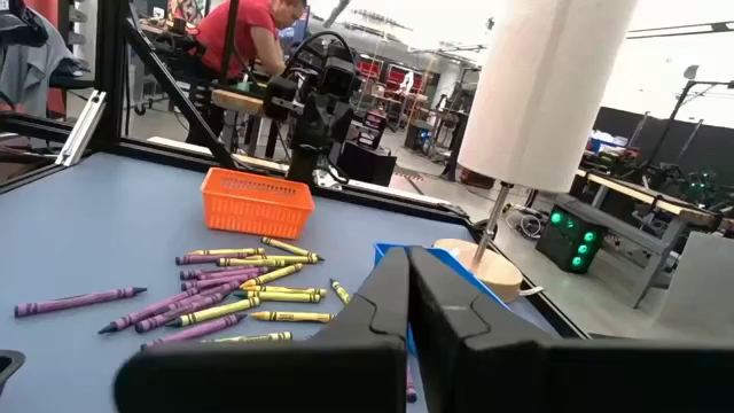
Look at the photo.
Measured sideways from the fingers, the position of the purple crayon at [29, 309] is 10.7 in to the left.
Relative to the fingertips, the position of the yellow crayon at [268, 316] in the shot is lower.
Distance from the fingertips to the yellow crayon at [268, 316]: 10.9 in.
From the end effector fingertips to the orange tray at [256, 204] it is 17.5 in.
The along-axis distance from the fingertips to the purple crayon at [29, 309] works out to 5.7 in.
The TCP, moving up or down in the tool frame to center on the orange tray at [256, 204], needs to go 5.1 in down.
